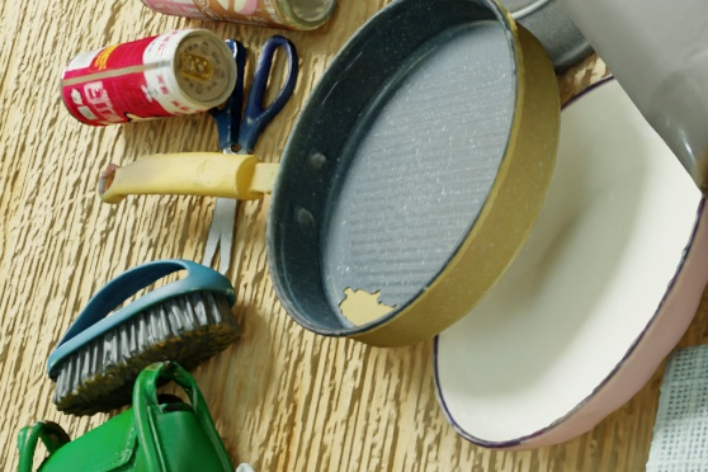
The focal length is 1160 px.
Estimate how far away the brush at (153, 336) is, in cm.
71.9
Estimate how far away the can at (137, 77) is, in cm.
76.9
